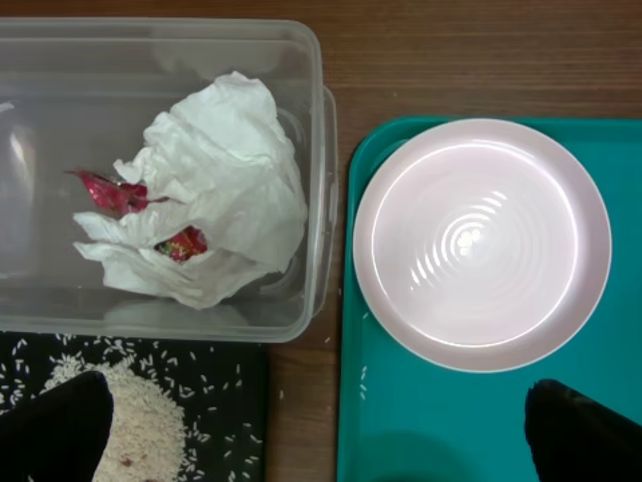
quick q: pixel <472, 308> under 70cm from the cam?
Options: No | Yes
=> Yes
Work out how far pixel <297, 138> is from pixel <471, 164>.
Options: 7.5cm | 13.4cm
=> 13.4cm
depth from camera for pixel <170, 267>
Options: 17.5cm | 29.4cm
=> 29.4cm
